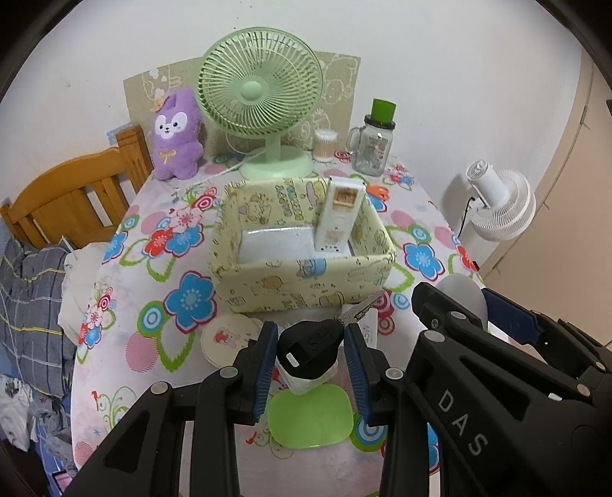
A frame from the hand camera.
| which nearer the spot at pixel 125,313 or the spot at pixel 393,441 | spot at pixel 393,441 |
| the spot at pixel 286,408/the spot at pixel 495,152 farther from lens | spot at pixel 495,152 |
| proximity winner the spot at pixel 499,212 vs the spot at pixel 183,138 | spot at pixel 183,138 |
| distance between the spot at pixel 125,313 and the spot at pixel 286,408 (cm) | 26.7 |
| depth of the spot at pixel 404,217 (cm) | 43.6 |
